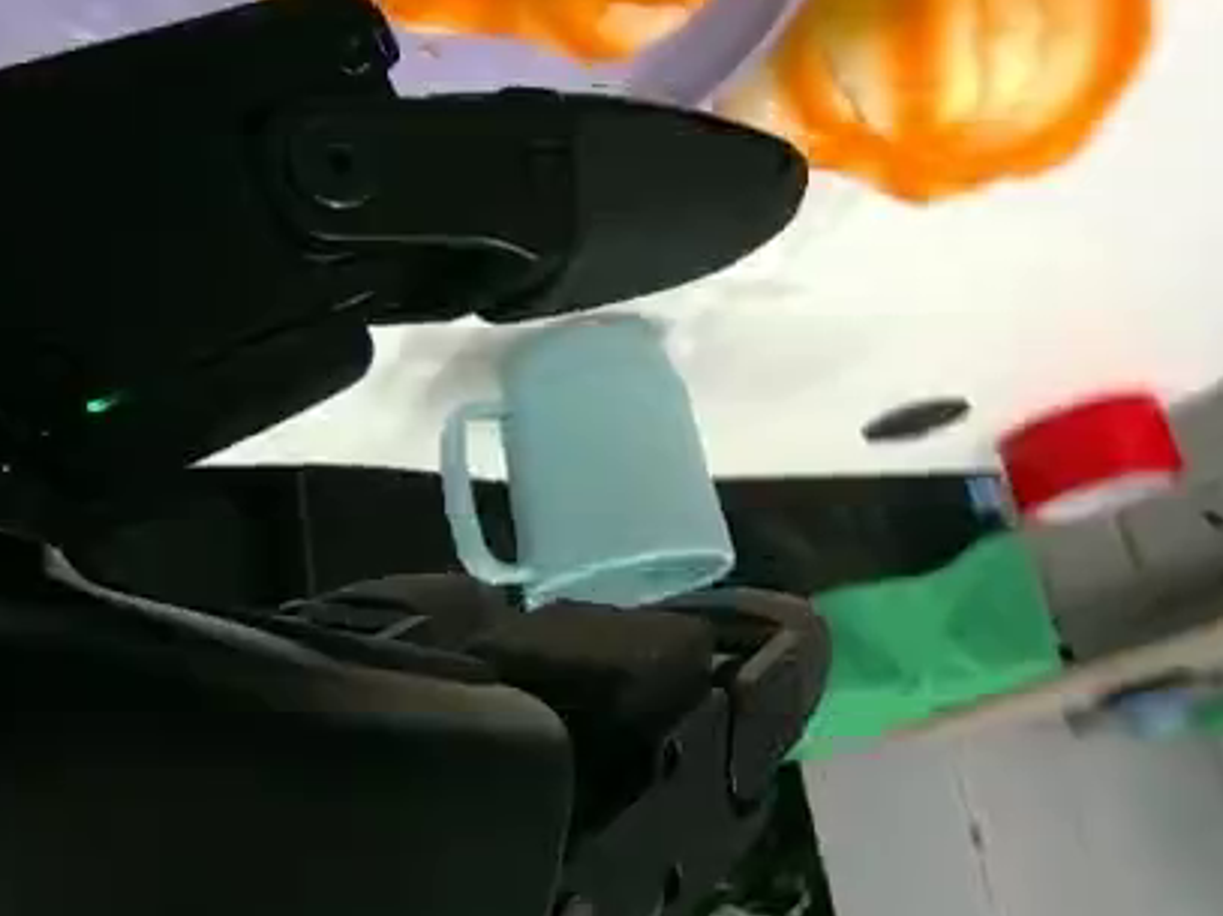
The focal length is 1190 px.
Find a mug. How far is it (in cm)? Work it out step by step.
Location: (614, 500)
Opposite edges: (448, 510), (699, 437)
Size in the image = √((699 - 448)² + (510 - 437)²) = 261 px
Real size ≈ 9.3 cm
Depth = focal length · real size / size in the image = 1190 · 9.3 / 261 = 42.4 cm
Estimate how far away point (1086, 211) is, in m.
0.42
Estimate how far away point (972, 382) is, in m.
0.57
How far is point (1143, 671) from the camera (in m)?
1.83
